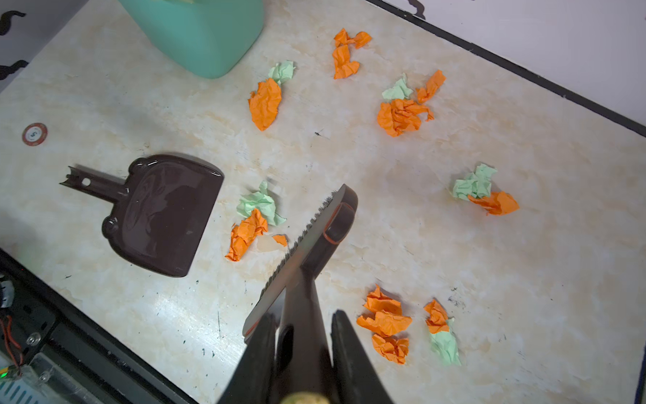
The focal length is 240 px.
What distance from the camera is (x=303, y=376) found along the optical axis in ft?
0.217

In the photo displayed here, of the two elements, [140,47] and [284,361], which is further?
[140,47]

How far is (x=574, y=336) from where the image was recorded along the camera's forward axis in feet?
1.312

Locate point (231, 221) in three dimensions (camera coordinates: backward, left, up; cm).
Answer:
(-38.5, 14.9, -2.8)

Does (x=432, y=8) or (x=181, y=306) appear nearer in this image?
(x=181, y=306)

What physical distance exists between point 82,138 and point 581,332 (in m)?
0.840

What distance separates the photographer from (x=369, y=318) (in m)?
0.357

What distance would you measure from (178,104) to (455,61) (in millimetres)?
526

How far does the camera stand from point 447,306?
39.1cm

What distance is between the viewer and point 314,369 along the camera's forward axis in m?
0.068

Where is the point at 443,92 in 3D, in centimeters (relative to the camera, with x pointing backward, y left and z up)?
(-45.9, -22.0, 19.1)

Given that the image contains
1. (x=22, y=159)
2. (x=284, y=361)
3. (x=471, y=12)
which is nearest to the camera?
(x=284, y=361)

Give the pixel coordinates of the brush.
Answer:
[327,224]

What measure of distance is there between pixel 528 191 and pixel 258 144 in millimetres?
458

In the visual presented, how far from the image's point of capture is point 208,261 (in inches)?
14.62

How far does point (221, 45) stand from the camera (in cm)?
36.7

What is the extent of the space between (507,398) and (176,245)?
51.7cm

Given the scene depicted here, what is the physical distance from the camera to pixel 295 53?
0.450 metres
